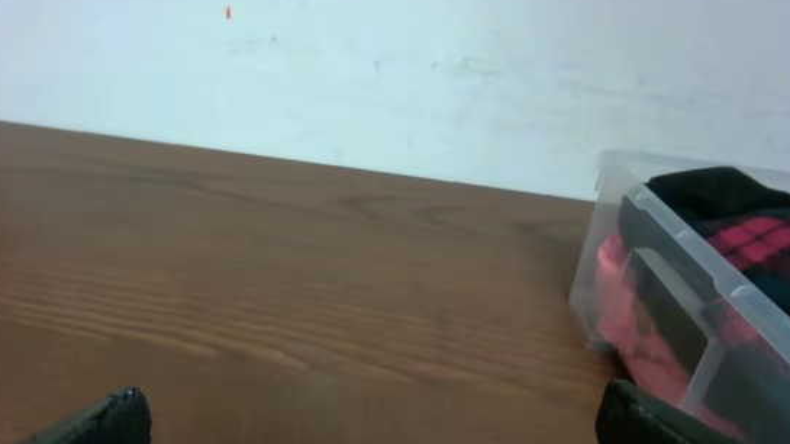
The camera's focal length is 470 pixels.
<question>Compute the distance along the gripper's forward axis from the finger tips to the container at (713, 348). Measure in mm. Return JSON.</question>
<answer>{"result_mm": 121}</answer>
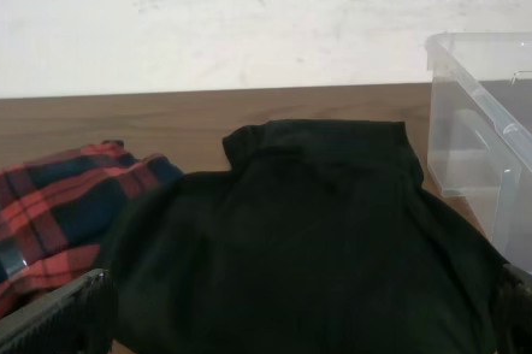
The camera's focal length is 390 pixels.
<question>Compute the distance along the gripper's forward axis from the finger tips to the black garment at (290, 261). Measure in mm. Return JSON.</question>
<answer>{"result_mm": 136}</answer>
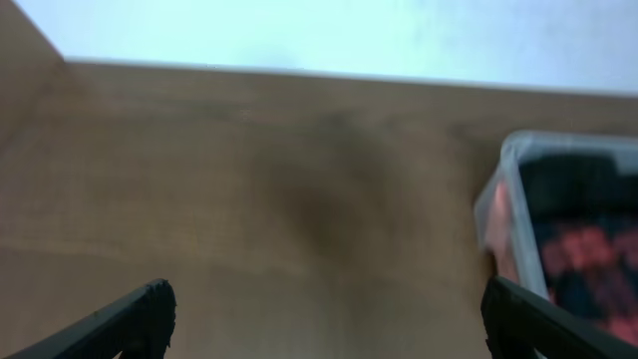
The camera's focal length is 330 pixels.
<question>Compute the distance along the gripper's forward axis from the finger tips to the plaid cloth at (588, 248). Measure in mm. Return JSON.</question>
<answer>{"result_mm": 167}</answer>
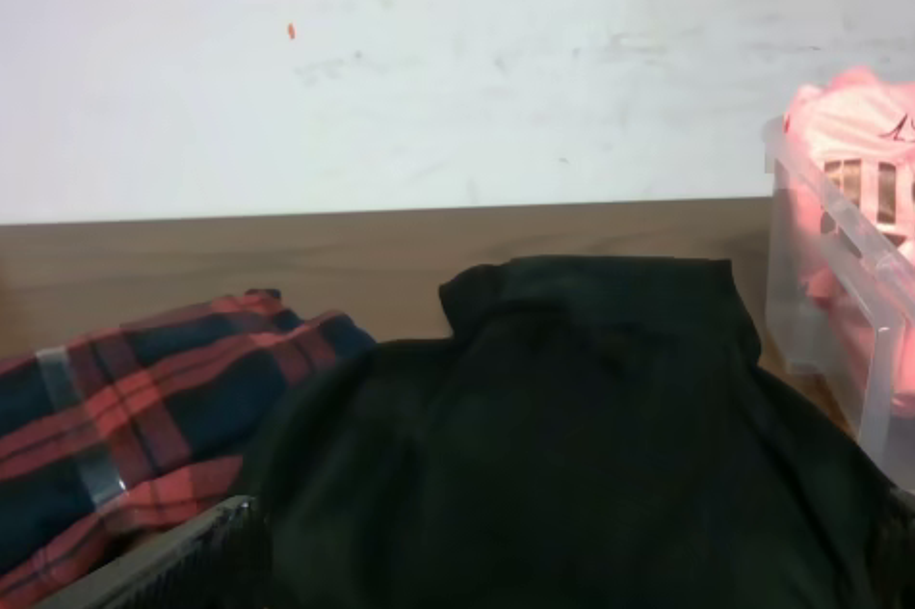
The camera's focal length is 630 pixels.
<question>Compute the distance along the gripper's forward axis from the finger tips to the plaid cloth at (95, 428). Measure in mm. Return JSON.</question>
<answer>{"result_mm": 152}</answer>
